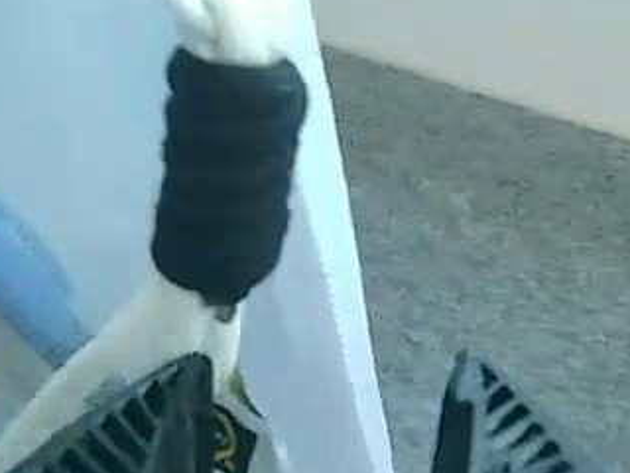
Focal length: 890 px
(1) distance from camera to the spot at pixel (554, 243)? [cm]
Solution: 39 cm
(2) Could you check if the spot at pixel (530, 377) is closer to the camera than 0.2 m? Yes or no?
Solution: no
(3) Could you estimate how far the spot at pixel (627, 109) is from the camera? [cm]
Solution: 45 cm
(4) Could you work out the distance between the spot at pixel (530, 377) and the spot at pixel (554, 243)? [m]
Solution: 0.08 m
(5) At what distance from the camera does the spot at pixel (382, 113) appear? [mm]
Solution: 458 mm
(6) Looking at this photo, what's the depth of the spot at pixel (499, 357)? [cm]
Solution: 34 cm
